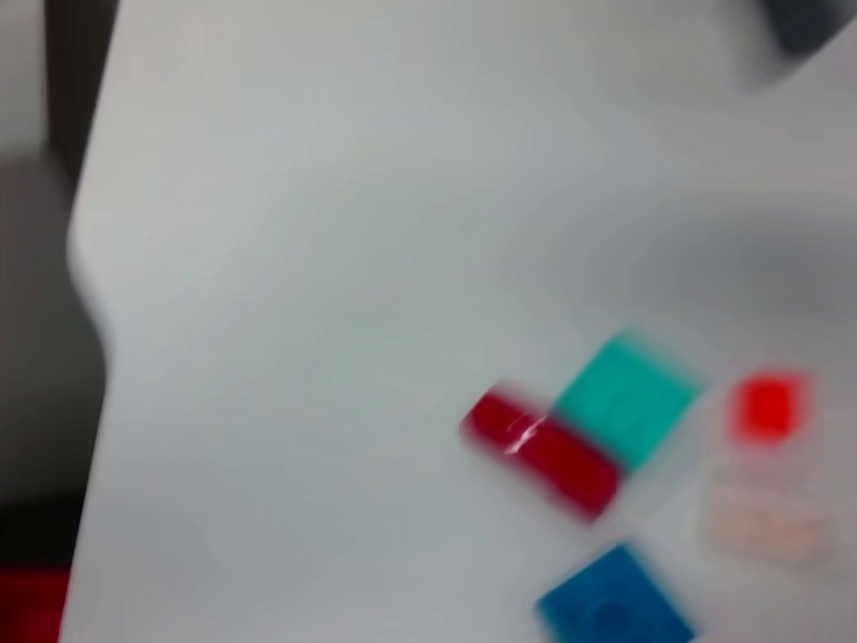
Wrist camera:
Before I do anything, I need to know how wide the teal block located at <628, 399> is.
1.2 inches.
Ignore everything else; how wide is the small red block located at <535, 440>?
0.7 inches.
What is the depth value of the small red block located at <535, 440>?
11.8 inches.
Whats the length of the small red block located at <535, 440>
1.9 inches.
